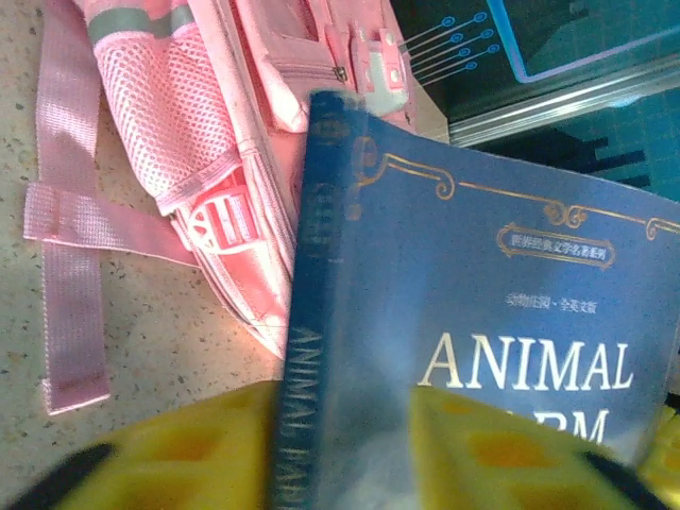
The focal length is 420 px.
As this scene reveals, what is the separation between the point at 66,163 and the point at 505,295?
206mm

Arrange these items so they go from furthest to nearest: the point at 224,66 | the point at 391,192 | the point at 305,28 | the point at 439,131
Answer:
the point at 439,131
the point at 305,28
the point at 224,66
the point at 391,192

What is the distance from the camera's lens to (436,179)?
0.097m

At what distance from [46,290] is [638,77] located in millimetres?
842

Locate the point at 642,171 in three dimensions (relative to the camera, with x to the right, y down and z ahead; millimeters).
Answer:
(494, -135, 668)

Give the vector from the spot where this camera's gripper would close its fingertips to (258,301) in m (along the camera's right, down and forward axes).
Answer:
(-0.049, -0.007, 0.152)

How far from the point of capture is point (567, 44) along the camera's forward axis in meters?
0.617

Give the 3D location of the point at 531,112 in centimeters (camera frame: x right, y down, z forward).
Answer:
(35.3, -26.2, 75.6)

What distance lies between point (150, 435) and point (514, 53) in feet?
2.385

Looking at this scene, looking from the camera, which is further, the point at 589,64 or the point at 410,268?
the point at 589,64

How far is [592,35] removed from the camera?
0.601m

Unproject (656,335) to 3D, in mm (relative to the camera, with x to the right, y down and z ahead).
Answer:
(99, 25, 128)

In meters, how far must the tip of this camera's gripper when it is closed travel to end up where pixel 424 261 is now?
0.037

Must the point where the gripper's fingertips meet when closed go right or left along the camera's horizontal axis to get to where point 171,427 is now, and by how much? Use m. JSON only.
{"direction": "left", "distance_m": 0.030}

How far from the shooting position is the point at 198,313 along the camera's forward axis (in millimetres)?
251

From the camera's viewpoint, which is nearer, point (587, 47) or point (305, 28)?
point (305, 28)

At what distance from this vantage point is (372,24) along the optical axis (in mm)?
370

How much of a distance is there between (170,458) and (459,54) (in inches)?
27.44

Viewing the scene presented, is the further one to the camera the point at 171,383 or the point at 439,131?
the point at 439,131

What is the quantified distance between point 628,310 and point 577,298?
22 millimetres

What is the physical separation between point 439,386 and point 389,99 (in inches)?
13.45

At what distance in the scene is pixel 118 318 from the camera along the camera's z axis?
0.210m

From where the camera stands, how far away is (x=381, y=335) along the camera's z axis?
8.8cm

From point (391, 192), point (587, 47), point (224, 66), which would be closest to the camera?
point (391, 192)

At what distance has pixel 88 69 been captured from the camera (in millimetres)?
215

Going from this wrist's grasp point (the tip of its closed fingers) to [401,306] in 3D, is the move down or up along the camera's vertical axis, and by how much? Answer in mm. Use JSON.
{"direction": "up", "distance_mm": 23}

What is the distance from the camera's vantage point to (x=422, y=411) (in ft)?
0.265
